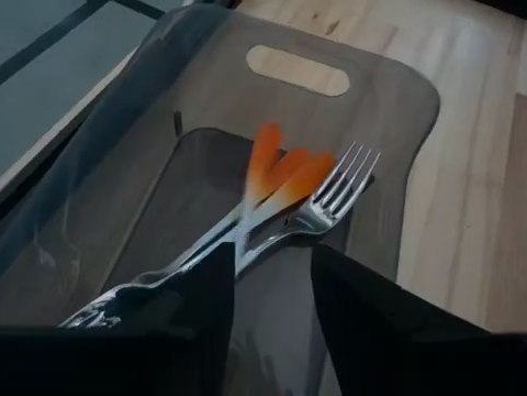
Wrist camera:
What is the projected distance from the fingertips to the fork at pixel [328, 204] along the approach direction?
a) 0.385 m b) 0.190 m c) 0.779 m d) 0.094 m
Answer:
d
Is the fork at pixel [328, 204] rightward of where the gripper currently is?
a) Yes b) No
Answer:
a
